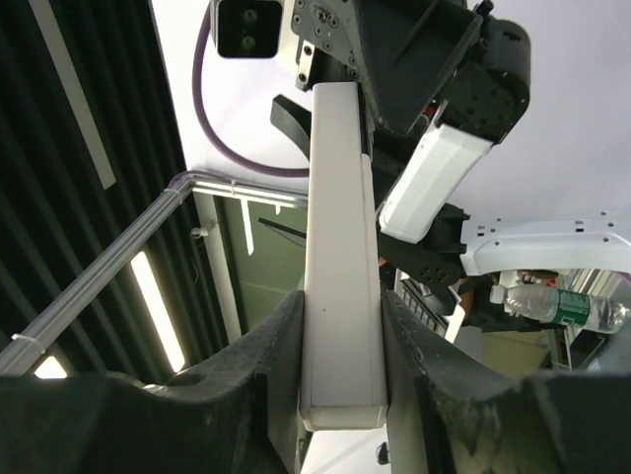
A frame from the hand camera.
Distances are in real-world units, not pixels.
Between the spot at (x=176, y=341) and the spot at (x=135, y=153), what's the distance? 155 cm
Camera distance of the spot at (x=450, y=445)? 5 cm
In the actual world, the spot at (x=183, y=97) is how far from the spot at (x=153, y=292)? 235 cm
Distance of the spot at (x=144, y=66) relative to the spot at (x=418, y=301)? 229 cm
How far away does the spot at (x=183, y=97) sit from the point where this was shot? 87 cm
Looking at this photo, is the spot at (x=153, y=292) farther from the camera than the spot at (x=135, y=153)? (Y/N) Y
Looking from the camera, how much further away is the spot at (x=144, y=66) than the spot at (x=418, y=301)? 163 cm
Estimate the distance from the camera to the spot at (x=176, y=341). 338 cm
